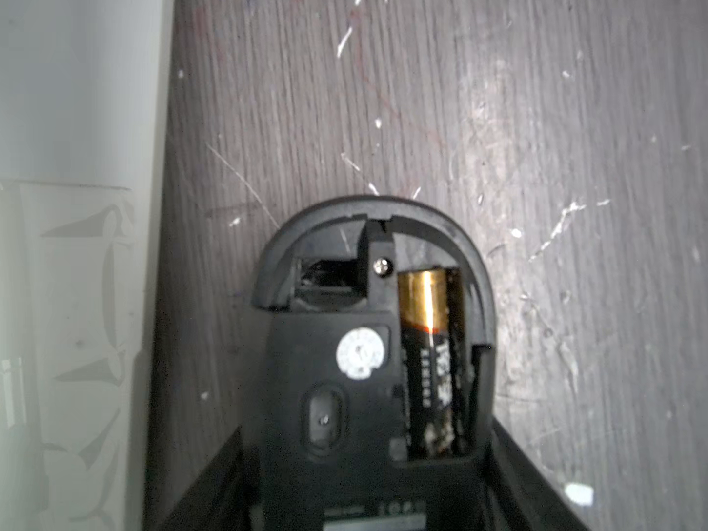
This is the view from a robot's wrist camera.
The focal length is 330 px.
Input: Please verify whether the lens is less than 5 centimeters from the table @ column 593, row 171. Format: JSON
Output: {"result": false}
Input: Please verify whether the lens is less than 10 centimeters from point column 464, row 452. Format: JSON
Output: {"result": true}
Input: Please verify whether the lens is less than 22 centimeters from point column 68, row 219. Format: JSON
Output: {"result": true}
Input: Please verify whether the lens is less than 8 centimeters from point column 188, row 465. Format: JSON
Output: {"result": false}
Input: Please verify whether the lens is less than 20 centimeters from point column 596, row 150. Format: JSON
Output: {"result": true}
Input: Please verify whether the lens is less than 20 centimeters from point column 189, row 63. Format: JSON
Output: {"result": true}
